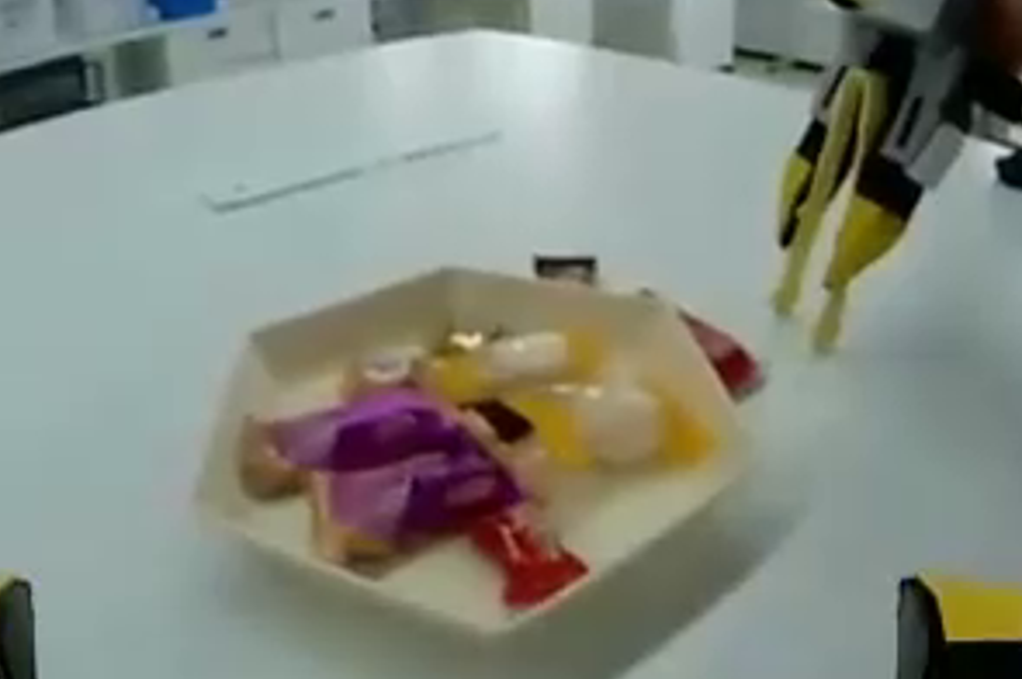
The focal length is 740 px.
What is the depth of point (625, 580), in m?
0.23
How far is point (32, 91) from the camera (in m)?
2.84
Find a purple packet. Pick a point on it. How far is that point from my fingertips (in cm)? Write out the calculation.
Where the fingertips would meet: at (444, 556), depth ≈ 12.4 cm
Purple packet: at (386, 427), depth ≈ 27.8 cm
Forward = object depth − fingertip depth = 27.8 − 12.4 = 15.4 cm
Right of the fingertips ≈ -2.5 cm
Down from the fingertips ≈ 0.9 cm
Distance = √(forward² + right² + down²) = √(15.4² + (-2.5)² + 0.9²) = 15.6 cm
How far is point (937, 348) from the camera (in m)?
0.34
